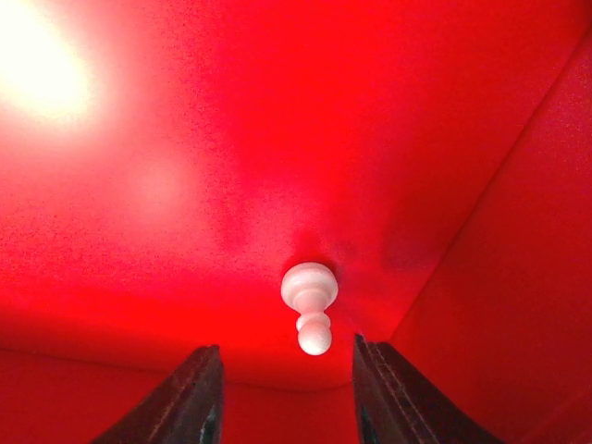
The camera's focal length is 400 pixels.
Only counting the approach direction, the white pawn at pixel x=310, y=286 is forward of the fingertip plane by 1.8 centimeters.
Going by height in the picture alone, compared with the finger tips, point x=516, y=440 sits lower.
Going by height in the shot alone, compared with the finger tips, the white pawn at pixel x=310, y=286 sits higher.
